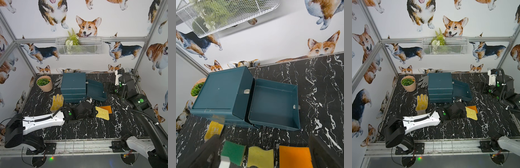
- which way to nudge the arm for the drawer at (274, 105), left or right
= right
- Looking down the gripper's axis, how far ahead of the tips is the drawer at (274, 105)? [mm]
= 303
